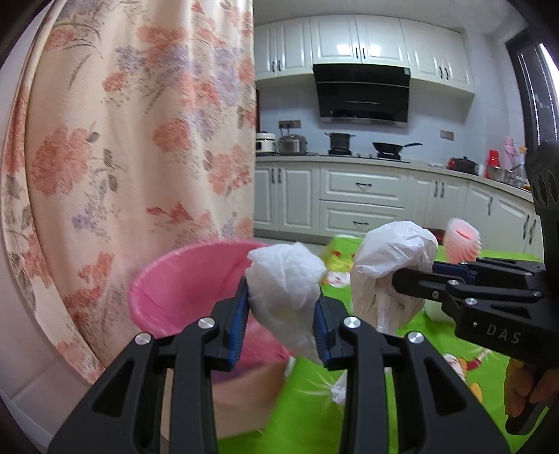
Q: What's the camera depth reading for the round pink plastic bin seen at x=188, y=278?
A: The camera is 363 mm from the round pink plastic bin seen at x=188, y=278.
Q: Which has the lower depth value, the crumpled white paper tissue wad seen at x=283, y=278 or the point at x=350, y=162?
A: The crumpled white paper tissue wad seen at x=283, y=278 sits closer.
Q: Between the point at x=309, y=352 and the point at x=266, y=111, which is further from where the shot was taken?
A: The point at x=266, y=111.
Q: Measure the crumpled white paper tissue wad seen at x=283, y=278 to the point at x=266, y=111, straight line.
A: About 2584 mm apart.
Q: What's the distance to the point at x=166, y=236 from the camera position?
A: The point at x=166, y=236 sits about 400 mm away.
